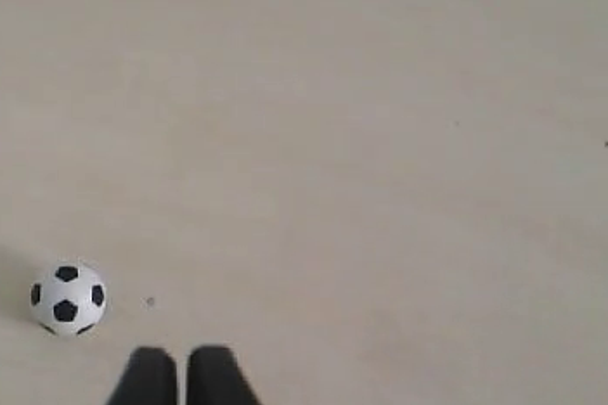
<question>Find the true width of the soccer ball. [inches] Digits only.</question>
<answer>1.3</answer>
